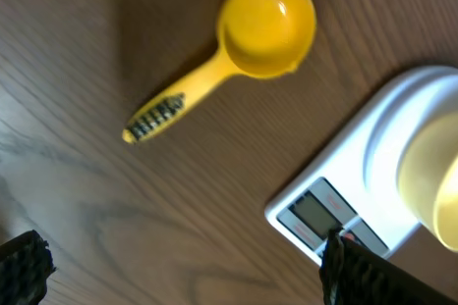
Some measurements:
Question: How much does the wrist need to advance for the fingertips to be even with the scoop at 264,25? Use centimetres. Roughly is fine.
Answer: 17 centimetres

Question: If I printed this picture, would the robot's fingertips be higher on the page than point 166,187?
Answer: no

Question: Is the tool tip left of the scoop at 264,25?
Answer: yes

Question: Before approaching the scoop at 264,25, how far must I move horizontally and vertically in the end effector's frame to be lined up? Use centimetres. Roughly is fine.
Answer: right by 6 centimetres and up by 5 centimetres

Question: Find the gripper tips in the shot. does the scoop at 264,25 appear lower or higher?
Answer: higher

